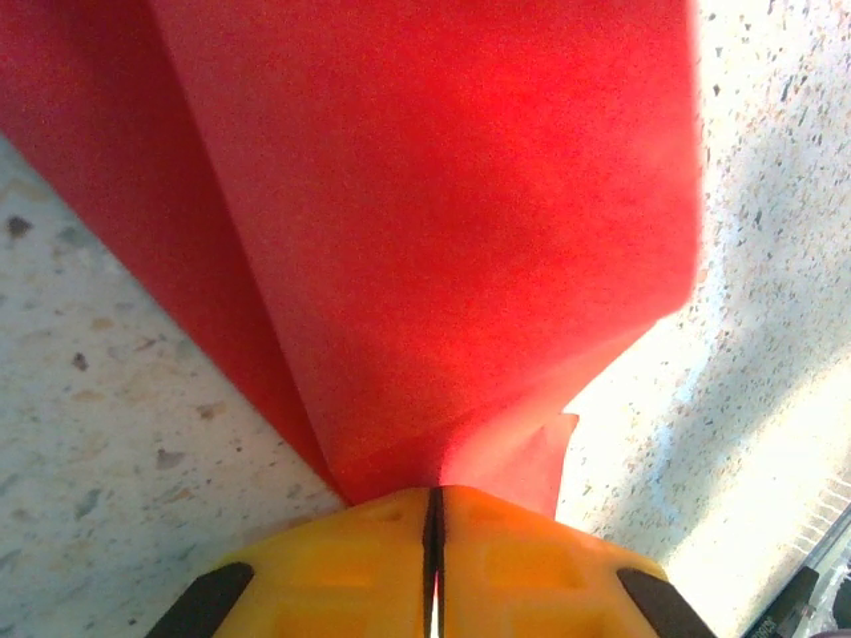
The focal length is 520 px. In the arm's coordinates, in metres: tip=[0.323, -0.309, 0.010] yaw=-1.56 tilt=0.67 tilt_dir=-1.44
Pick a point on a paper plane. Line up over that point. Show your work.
Paper plane: at (438, 225)
Spot straight below the gripper: (428, 504)
Offset right in the image ≈ 0.002 m
Offset up in the image ≈ 0.051 m
Image right, in the arm's axes = (cos(yaw), sin(yaw)) = (cos(-1.56), sin(-1.56)) = (0.011, -1.000)
Image up, in the arm's axes = (-sin(yaw), cos(yaw)) = (1.000, 0.011)
Move = offset right × image right + offset up × image up = 0.002 × (0.011, -1.000) + 0.051 × (1.000, 0.011) = (0.051, -0.001) m
Target = tip + move = (0.323, -0.309) + (0.051, -0.001) = (0.374, -0.310) m
Distance to move = √(0.051² + (-0.001)²) = 0.051 m
Lined up before the move (within 0.02 m)? 0.051 ≥ 0.02, so no
